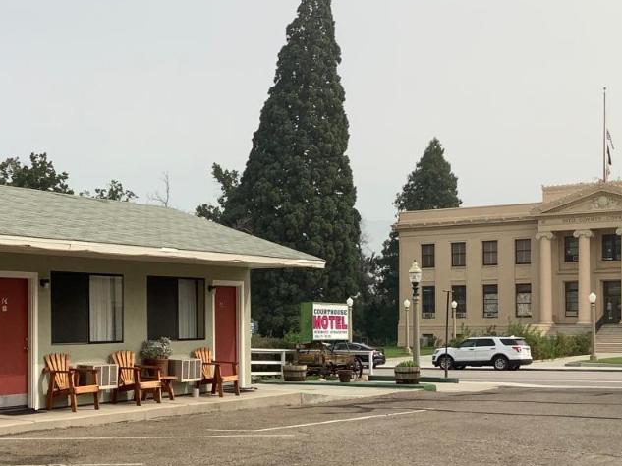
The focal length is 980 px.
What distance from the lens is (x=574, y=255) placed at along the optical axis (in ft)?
211

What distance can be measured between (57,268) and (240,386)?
5.85 metres

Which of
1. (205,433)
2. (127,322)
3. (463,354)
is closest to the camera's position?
(205,433)

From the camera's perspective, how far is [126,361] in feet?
57.8

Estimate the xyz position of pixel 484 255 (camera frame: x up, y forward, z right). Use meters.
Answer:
(-1.53, 66.44, 11.45)

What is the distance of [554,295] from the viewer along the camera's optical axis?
209 ft

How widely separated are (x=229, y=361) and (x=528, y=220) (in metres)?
47.0

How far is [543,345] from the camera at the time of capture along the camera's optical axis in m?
50.9

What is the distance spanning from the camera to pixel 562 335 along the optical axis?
2213 inches

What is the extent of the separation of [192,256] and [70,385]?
11.5 feet

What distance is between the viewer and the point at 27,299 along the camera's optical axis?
16.1 meters

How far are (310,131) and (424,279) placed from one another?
16.2 metres

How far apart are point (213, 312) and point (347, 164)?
3845 cm

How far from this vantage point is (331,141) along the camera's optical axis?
2236 inches

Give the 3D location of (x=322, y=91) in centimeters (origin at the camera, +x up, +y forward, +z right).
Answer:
(801, 5691, 61)

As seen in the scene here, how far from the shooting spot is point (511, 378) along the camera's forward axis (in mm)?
34150

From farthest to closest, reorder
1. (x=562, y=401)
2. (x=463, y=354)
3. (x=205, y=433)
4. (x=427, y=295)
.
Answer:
(x=427, y=295) > (x=463, y=354) > (x=562, y=401) > (x=205, y=433)

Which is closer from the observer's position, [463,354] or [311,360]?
[311,360]

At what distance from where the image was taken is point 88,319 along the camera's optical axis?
17.2m

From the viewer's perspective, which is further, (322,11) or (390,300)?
(390,300)

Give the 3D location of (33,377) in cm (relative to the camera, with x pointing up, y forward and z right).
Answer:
(-240, 1592, -464)

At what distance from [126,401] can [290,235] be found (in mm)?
38449

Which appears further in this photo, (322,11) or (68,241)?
(322,11)
